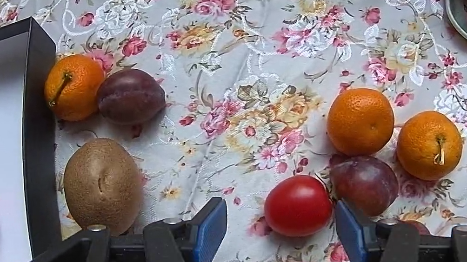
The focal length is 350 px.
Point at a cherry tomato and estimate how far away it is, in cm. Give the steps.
Pixel: (298, 208)
Endpoints: (266, 220), (327, 194)
Span in the image = √((327 − 266)² + (220 − 194)²) = 66 px
Actual span ≈ 3.5 cm
Depth = focal length × actual span / span in the image = 350 × 3.5 / 66 = 18.6 cm
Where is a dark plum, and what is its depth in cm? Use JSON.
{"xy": [130, 97], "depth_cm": 18.0}
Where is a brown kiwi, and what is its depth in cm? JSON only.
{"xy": [102, 183], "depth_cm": 14.6}
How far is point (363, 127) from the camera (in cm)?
18.7
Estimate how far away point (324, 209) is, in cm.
17.8
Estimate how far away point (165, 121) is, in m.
0.206
